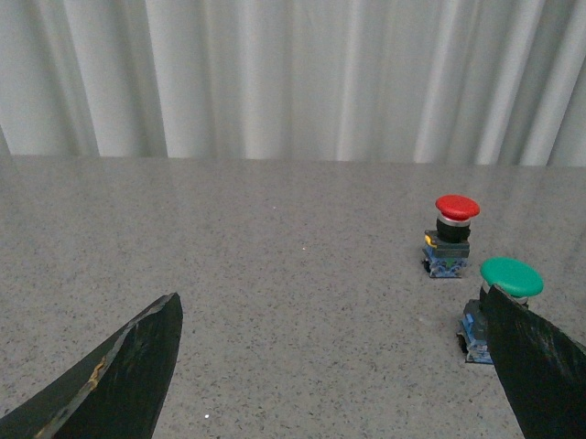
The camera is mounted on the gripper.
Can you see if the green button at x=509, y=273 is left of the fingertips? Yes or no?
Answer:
No
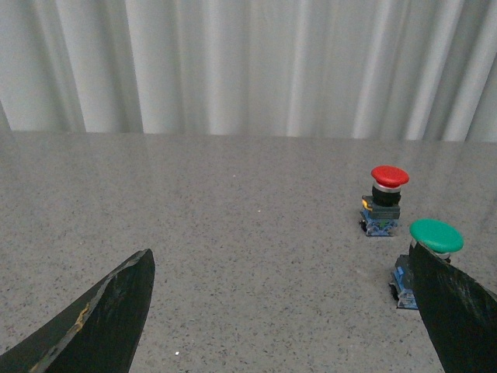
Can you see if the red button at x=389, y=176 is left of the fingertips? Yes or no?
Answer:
No
